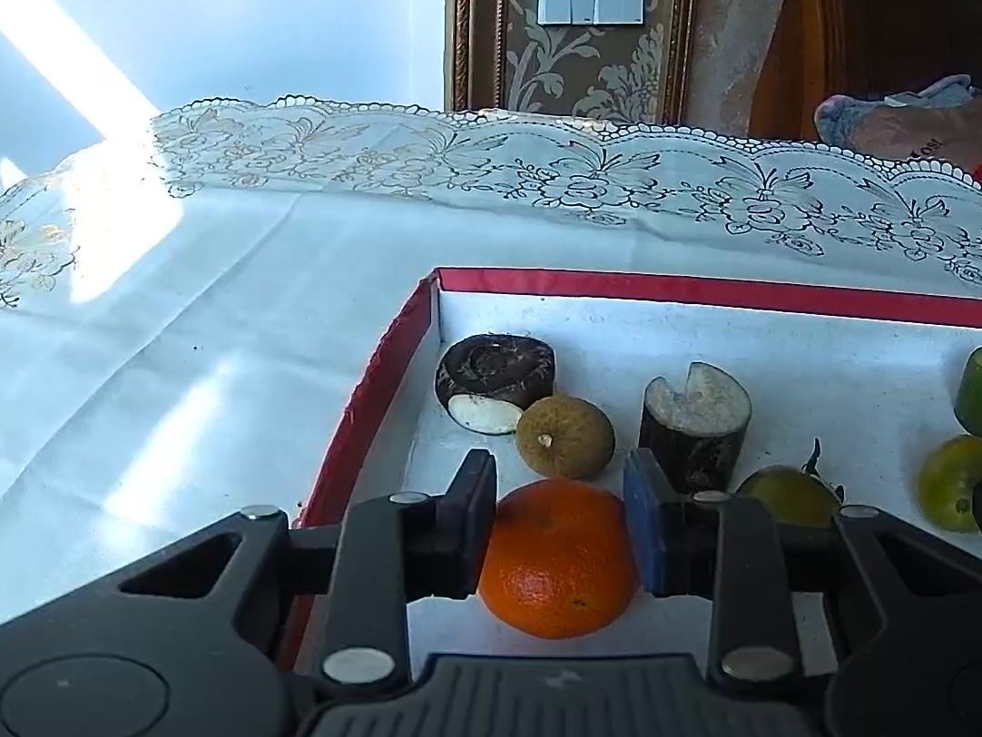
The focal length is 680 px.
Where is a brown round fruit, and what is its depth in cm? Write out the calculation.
Pixel: (565, 437)
Edges: (514, 434), (615, 440)
Apparent size = sqrt((615 - 514)**2 + (440 - 434)**2) = 101 px
Physical size ~ 3.1 cm
Distance from the camera = focal length * physical size / apparent size = 680 * 3.1 / 101 = 20.9 cm
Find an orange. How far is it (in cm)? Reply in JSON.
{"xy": [558, 558], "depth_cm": 15.2}
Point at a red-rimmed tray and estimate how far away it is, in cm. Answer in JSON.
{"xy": [748, 294], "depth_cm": 27.4}
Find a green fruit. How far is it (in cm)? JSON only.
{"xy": [951, 479], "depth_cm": 18.6}
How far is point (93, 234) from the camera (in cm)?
34.9
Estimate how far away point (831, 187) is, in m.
0.485
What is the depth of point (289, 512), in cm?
19.4
